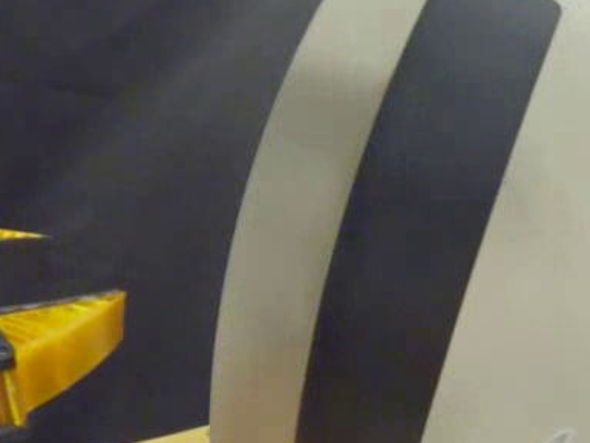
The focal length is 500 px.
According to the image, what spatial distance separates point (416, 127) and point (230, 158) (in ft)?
1.950

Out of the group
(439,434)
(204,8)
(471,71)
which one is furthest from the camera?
(204,8)

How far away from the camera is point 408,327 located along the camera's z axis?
0.340 feet

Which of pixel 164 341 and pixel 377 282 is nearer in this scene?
pixel 377 282

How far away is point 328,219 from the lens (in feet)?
0.365

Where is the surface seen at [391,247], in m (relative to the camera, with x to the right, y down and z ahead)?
(0.020, 0.006, 0.101)

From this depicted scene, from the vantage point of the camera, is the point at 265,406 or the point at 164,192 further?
the point at 164,192

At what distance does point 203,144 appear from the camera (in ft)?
2.115

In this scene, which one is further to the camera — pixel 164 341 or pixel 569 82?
pixel 164 341

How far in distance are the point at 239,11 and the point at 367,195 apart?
0.599 m

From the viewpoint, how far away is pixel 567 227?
120 mm

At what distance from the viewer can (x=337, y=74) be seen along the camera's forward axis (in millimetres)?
107

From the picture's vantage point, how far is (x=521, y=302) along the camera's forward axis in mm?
122

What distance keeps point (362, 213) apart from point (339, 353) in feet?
0.112

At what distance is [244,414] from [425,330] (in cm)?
5.3

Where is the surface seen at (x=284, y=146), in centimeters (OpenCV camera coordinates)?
(-0.3, -1.8, 10.9)

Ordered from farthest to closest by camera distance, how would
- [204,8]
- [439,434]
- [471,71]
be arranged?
[204,8] → [439,434] → [471,71]

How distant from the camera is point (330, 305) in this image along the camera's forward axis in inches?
4.05

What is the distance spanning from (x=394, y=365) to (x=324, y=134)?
0.197ft

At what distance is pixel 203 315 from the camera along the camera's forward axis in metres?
0.730

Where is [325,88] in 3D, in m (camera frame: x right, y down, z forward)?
(0.005, -0.033, 0.107)

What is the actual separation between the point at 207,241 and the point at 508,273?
614mm

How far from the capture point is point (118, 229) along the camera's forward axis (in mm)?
623
